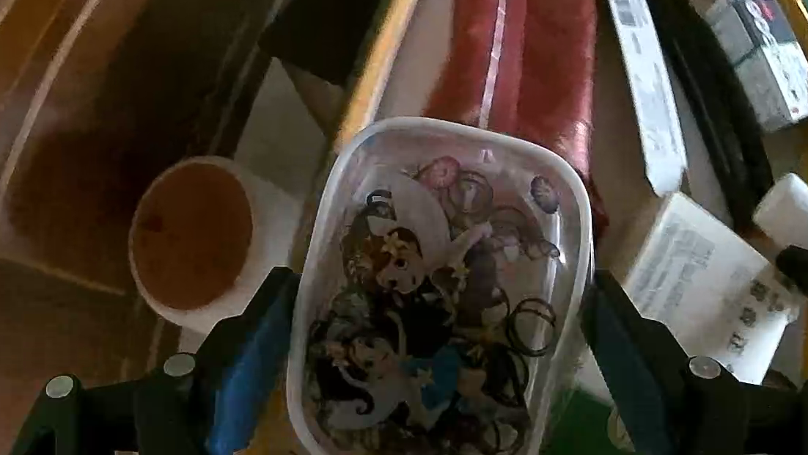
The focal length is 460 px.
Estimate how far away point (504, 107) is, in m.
0.177
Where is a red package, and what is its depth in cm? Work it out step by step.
Position in the image: (520, 64)
Edge pixels: (436, 85), (593, 79)
Apparent size = sqrt((593 - 436)^2 + (85 - 79)^2) = 157 px
True size: about 6.8 cm
Depth = focal length * true size / apparent size = 460 * 6.8 / 157 = 19.9 cm
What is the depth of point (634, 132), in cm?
19.2
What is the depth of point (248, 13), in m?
1.062
